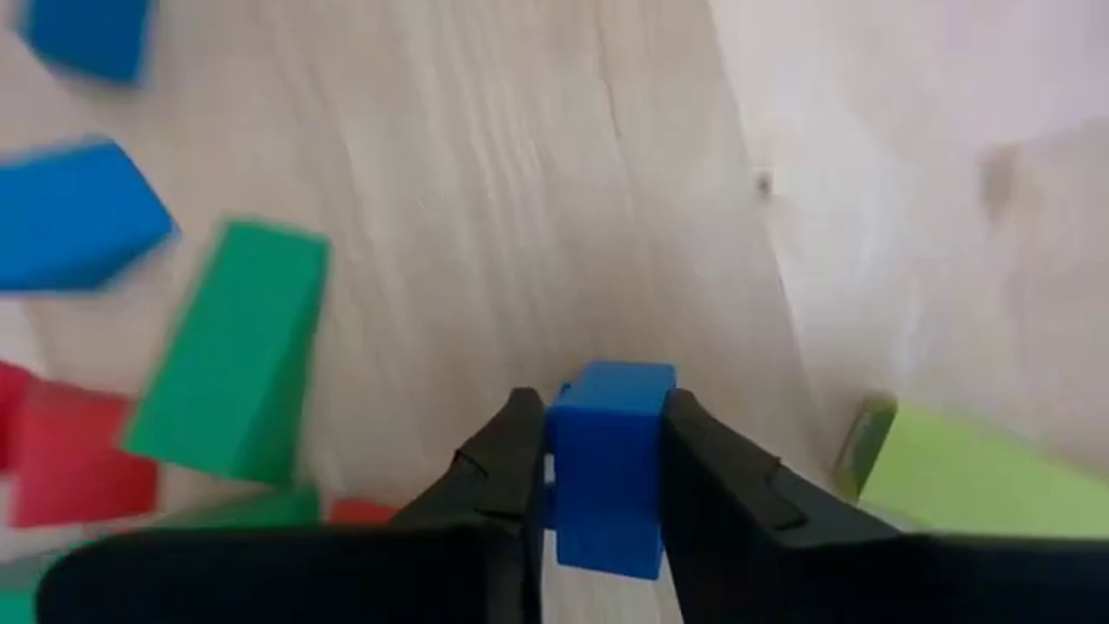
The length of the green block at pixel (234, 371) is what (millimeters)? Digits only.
60

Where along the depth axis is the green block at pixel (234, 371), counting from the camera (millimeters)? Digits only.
128

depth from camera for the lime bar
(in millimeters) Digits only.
112

